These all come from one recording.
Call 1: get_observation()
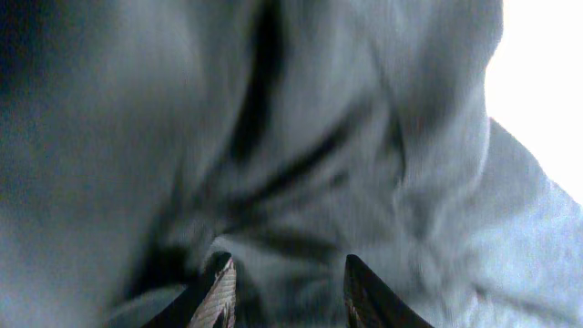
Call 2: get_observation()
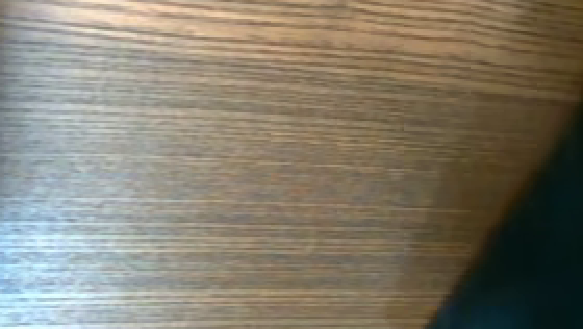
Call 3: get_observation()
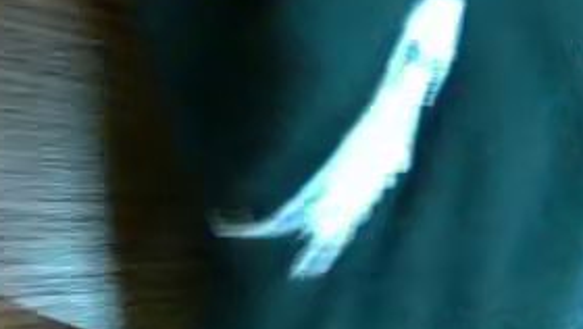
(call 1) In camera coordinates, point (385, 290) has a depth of 70 mm.
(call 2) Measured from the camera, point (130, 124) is 221 mm away.
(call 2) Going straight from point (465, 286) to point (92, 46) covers 151 mm.
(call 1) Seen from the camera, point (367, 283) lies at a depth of 73 mm.
